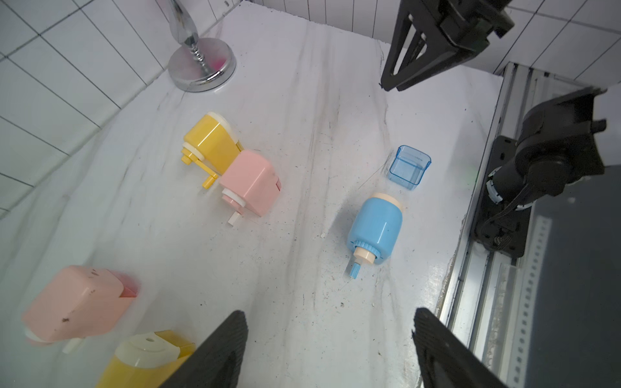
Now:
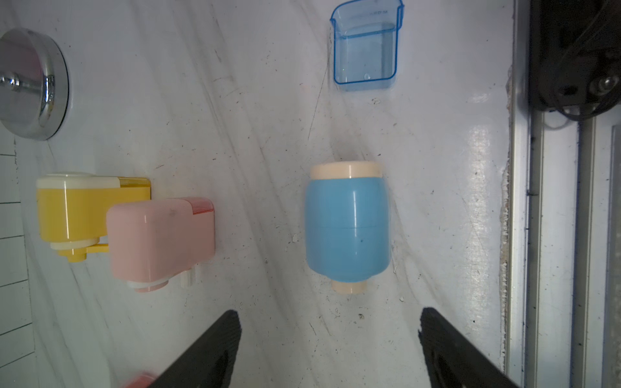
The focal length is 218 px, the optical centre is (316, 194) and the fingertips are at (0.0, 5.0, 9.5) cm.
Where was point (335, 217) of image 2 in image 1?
[376, 215]
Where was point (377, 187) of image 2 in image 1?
[400, 218]
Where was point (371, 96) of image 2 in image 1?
[400, 189]
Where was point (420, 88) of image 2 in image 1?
[425, 199]
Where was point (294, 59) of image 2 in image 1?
[370, 151]
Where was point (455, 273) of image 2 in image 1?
[410, 302]
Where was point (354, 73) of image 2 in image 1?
[397, 174]
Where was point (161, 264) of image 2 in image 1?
[252, 194]
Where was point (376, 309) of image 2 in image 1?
[354, 304]
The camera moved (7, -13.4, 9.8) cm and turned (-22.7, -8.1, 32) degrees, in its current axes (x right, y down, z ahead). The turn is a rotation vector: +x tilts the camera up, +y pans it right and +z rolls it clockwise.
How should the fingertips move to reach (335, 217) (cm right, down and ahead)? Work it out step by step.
Same point in image 1: (376, 215)
Lens distortion: small
Corrected for the turn = (376, 215) rotated by (22.7, 8.1, -32) degrees = (392, 80)
Parallax in y = 80 - 217 = -137 px
Pixels from centre = 80 - 194 = -114 px
Depth = (focal length * move down - pixels from centre * move ahead) / parallax = (218 * (-13.4) - (-114) * 9.8) / (-137) = (-2921.2 - (-1117.2)) / (-137) = -1804 / (-137) = 13.2 cm
Right of the camera = (x - centre x) * depth / focal length = (335 - 316) * 13.2 / 218 = 1.2 cm
Down from the camera = (y - centre y) * depth / focal length = (217 - 194) * 13.2 / 218 = 1.4 cm
Offset = (right, down, depth) - fingertips = (1.2, 1.4, 13.2) - (0.0, 5.0, 9.5) = (1.2, -3.6, 3.7) cm
Between the fingers? no
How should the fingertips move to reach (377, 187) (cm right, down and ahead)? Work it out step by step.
Same point in image 1: (400, 218)
Lens distortion: small
Corrected for the turn = (400, 218) rotated by (22.7, 8.1, -32) degrees = (419, 66)
Parallax in y = 66 - 187 = -121 px
Pixels from centre = 66 - 194 = -128 px
Depth = (focal length * move down - pixels from centre * move ahead) / parallax = (218 * (-13.4) - (-128) * 9.8) / (-121) = (-2921.2 - (-1254.4)) / (-121) = -1666.8 / (-121) = 13.8 cm
Right of the camera = (x - centre x) * depth / focal length = (377 - 316) * 13.8 / 218 = 3.9 cm
Down from the camera = (y - centre y) * depth / focal length = (187 - 194) * 13.8 / 218 = -0.4 cm
Offset = (right, down, depth) - fingertips = (3.9, -0.4, 13.8) - (0.0, 5.0, 9.5) = (3.9, -5.4, 4.3) cm
Between the fingers? no
